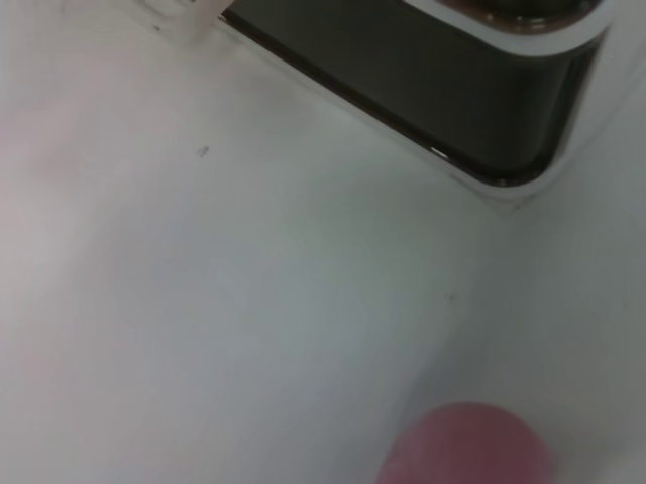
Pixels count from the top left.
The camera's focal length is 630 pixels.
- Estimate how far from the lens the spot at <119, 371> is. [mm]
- 251 millimeters
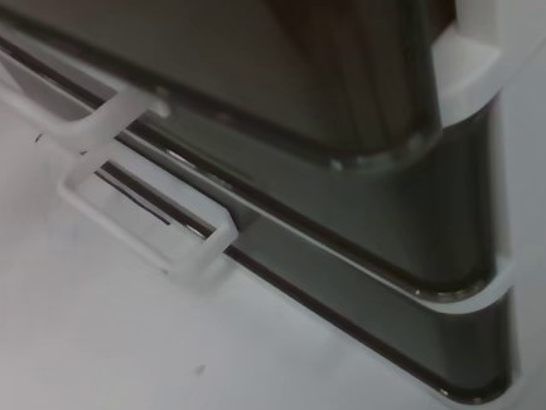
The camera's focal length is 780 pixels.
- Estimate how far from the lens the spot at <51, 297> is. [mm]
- 413 millimeters
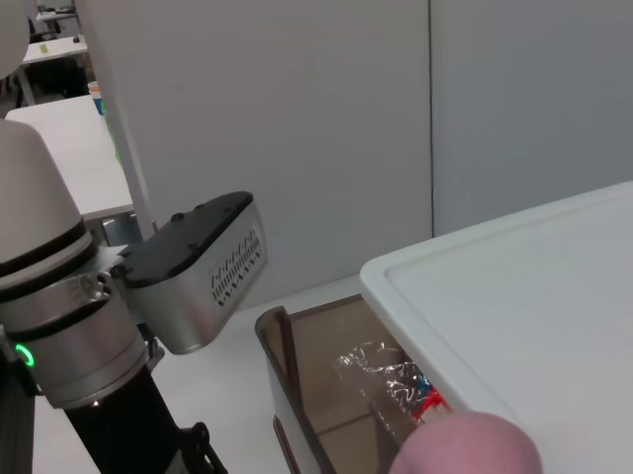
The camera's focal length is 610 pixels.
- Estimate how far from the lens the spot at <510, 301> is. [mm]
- 358 millimeters
